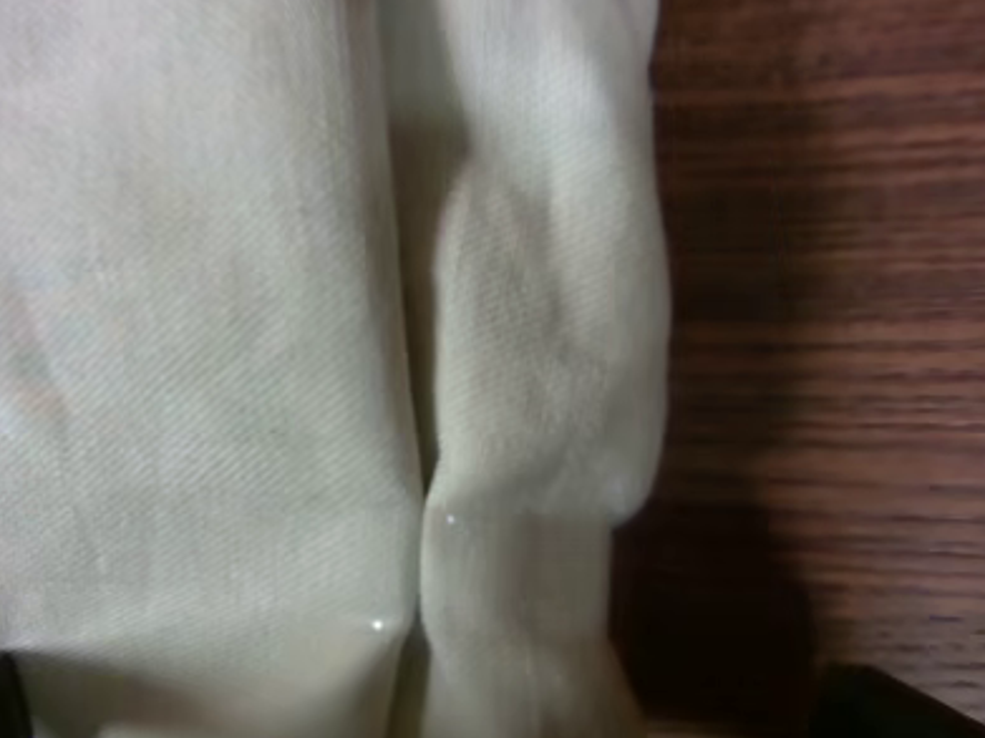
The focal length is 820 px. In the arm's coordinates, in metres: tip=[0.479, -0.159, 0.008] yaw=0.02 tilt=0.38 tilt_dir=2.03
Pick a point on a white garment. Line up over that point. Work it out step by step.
White garment: pixel (79, 200)
Where the gripper would land: (437, 699)
Error right in the picture ~ -0.047 m
Error up in the picture ~ 0.059 m
Picture right, in the arm's axes = (cos(yaw), sin(yaw)) = (cos(0.02), sin(0.02)) = (1.000, 0.020)
Picture up, in the arm's axes = (-sin(yaw), cos(yaw)) = (-0.020, 1.000)
Move = error right * picture right + error up * picture up = -0.047 * (1.000, 0.020) + 0.059 * (-0.020, 1.000) = (-0.048, 0.058) m
Target = tip + move = (0.479, -0.159) + (-0.048, 0.058) = (0.431, -0.101) m
Length of the move = sqrt((-0.048)**2 + 0.058**2) = 0.075 m
Lined up before the move (within 0.02 m)? 0.075 >= 0.02, so no
